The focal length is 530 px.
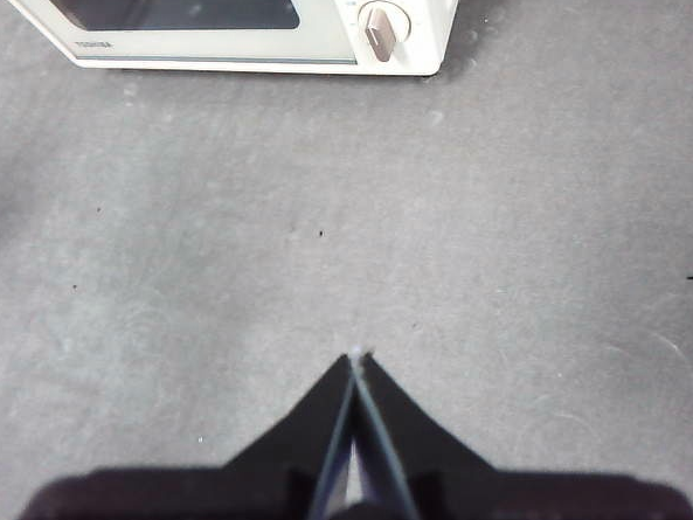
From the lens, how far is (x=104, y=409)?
0.403m

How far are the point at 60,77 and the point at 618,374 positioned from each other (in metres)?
0.600

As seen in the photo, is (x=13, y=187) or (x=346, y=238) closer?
(x=346, y=238)

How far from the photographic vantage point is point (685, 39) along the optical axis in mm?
386

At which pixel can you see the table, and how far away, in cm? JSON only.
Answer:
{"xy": [325, 255], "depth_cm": 40.1}

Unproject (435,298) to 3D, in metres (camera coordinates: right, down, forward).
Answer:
(0.062, 0.027, 0.364)

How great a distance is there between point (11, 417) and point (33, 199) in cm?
20.7

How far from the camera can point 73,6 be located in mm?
459

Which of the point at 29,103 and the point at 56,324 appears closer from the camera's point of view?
the point at 56,324

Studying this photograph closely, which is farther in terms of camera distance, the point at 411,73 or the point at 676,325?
the point at 411,73

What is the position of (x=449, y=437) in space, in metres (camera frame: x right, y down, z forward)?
(0.018, 0.030, 0.090)

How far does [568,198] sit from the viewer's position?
0.364 m

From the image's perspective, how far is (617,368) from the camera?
1.030ft

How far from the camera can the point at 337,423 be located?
0.092 m

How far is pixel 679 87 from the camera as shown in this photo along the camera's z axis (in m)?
0.373

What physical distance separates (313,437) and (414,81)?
15.82 inches

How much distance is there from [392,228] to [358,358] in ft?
0.329

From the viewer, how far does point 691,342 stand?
30.8 centimetres
